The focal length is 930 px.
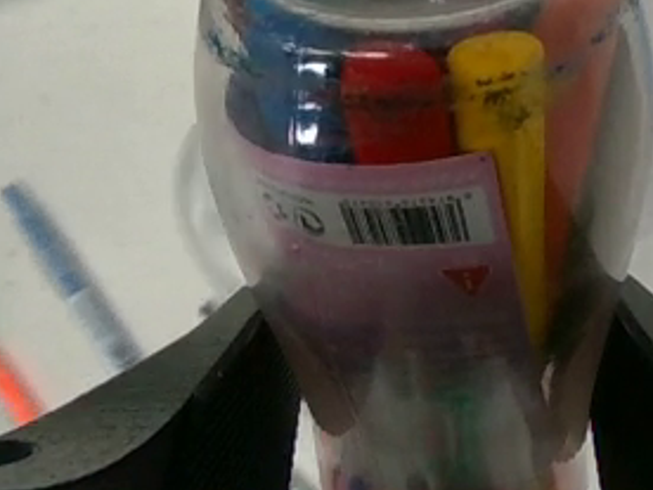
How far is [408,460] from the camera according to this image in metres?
0.11

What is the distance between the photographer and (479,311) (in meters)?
0.09

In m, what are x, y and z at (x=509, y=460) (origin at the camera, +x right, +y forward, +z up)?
(0.022, 0.113, -0.026)

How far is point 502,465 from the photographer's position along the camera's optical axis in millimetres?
114

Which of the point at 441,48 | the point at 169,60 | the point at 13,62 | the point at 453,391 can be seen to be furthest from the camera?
the point at 13,62

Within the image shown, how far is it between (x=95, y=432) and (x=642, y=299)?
0.07 meters

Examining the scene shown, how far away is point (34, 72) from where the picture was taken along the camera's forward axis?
0.32m

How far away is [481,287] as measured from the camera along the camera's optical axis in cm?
9.2

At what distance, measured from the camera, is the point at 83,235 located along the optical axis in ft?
1.11

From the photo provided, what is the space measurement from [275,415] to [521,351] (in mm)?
33

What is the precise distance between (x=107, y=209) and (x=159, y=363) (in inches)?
9.16

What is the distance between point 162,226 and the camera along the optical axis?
317mm

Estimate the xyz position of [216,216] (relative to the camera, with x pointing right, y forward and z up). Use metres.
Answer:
(-0.034, 0.303, 0.010)

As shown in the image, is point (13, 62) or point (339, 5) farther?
point (13, 62)

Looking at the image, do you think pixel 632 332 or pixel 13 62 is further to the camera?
pixel 13 62

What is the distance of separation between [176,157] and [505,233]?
0.744 ft

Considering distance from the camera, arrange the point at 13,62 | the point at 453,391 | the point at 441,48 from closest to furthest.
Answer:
the point at 441,48, the point at 453,391, the point at 13,62

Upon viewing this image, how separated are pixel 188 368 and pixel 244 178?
0.02 meters

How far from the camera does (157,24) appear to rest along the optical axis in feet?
0.94

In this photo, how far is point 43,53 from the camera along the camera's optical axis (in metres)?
0.32

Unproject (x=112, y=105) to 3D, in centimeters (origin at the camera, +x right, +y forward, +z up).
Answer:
(-6.8, 30.8, 4.5)

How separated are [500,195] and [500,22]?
16mm

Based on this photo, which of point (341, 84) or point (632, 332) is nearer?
point (341, 84)
